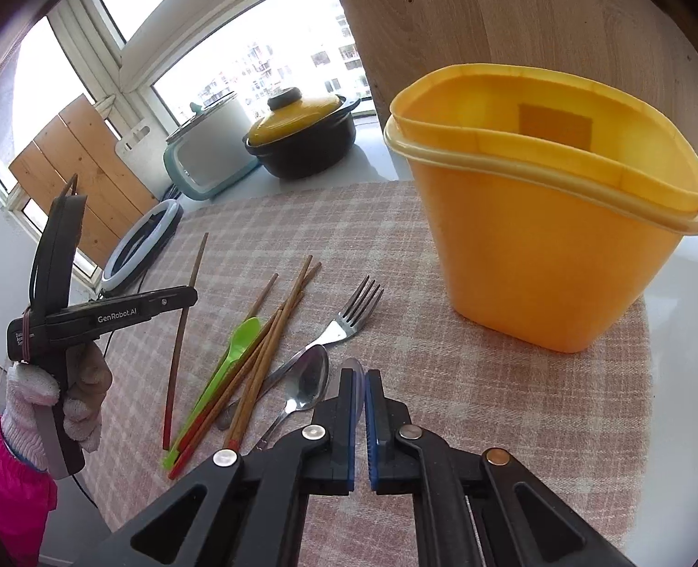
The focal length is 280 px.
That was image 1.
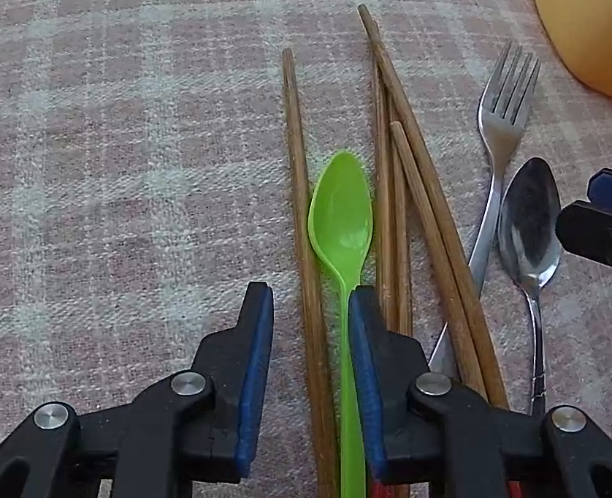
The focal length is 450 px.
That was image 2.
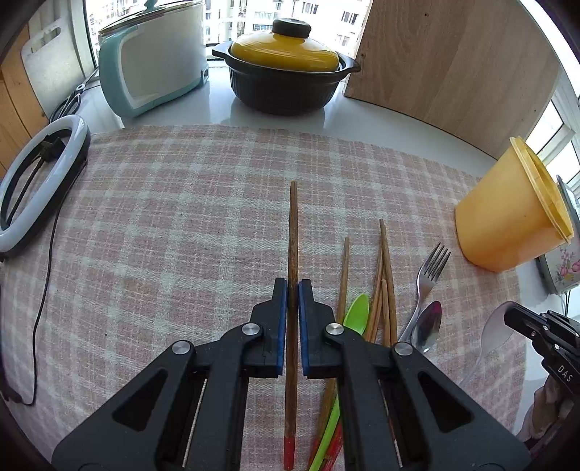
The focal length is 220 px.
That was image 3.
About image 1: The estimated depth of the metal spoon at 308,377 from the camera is 0.196 m.
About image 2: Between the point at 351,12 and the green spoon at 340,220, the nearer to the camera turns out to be the green spoon at 340,220.
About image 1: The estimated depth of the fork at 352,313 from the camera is 0.220 m.
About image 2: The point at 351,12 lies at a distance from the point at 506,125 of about 0.088 m.
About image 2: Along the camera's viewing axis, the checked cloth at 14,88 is 0.136 m out.
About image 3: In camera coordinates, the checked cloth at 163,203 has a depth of 0.186 m.
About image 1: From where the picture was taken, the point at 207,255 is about 0.359 m away.
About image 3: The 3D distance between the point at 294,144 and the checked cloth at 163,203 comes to 0.156 m.
